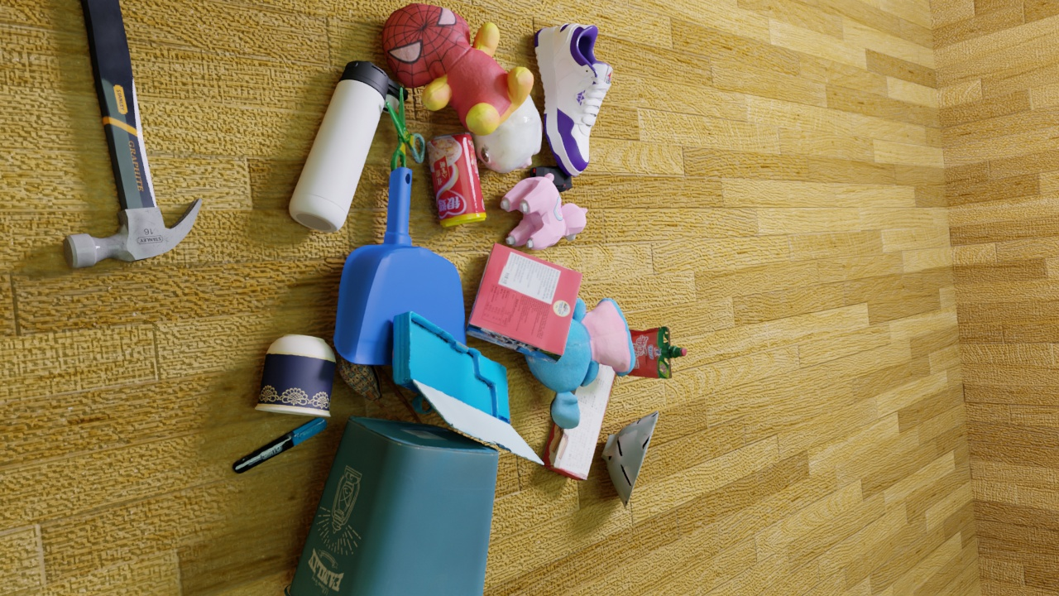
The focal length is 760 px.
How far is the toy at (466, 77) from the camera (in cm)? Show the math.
Edge pixels: (397, 9), (508, 117)
Real size across the view ≈ 20.9 cm
Size in pixels = √((508 − 397)² + (117 − 9)²) = 155 px
Depth = focal length × real size / size in pixels = 760 × 20.9 / 155 = 102.5 cm
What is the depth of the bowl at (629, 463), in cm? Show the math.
Edge pixels: (655, 411), (623, 504)
Real size across the view ≈ 16.6 cm
Size in pixels = √((655 − 623)² + (504 − 411)²) = 98 px
Depth = focal length × real size / size in pixels = 760 × 16.6 / 98 = 128.7 cm
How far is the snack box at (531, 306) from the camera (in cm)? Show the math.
Edge pixels: (479, 286), (572, 316)
Real size across the view ≈ 14.4 cm
Size in pixels = √((572 − 479)² + (316 − 286)²) = 98 px
Depth = focal length × real size / size in pixels = 760 × 14.4 / 98 = 111.7 cm
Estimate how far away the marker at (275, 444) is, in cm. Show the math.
Edge pixels: (233, 470), (326, 420)
Real size across the view ≈ 12.7 cm
Size in pixels = √((326 − 233)² + (470 − 420)²) = 106 px
Depth = focal length × real size / size in pixels = 760 × 12.7 / 106 = 91.1 cm
